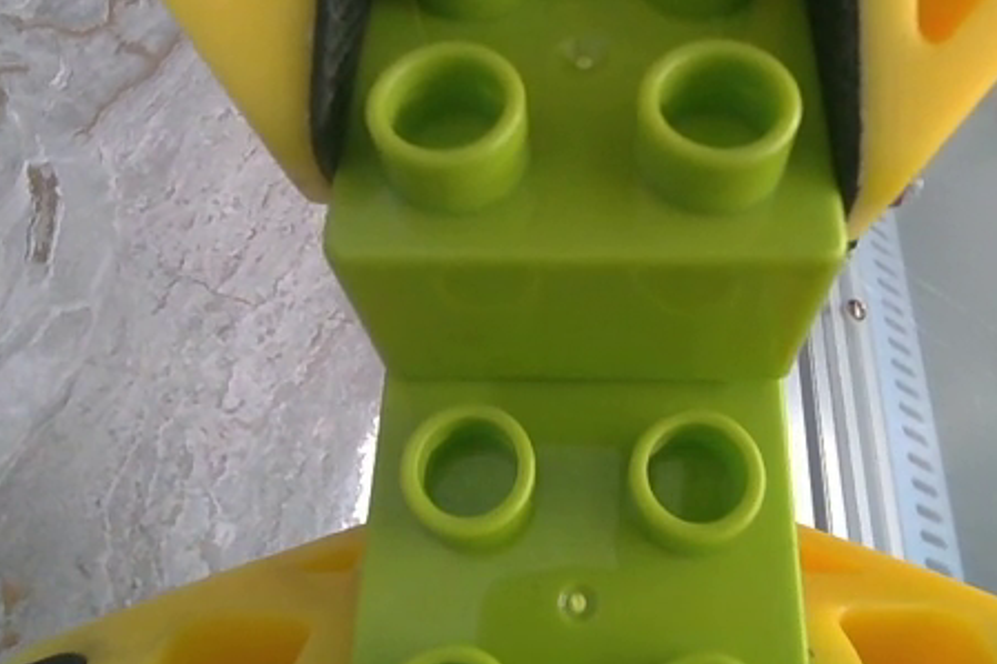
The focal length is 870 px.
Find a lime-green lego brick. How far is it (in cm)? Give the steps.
Pixel: (585, 605)
Opposite edges: (363, 575), (798, 575)
Span in the image = 798 - 363 = 435 px
Real span: about 3.0 cm
Depth = focal length * real span / span in the image = 870 * 3.0 / 435 = 6.0 cm
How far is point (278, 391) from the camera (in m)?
0.20
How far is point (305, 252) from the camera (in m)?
0.22
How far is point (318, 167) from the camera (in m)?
0.06
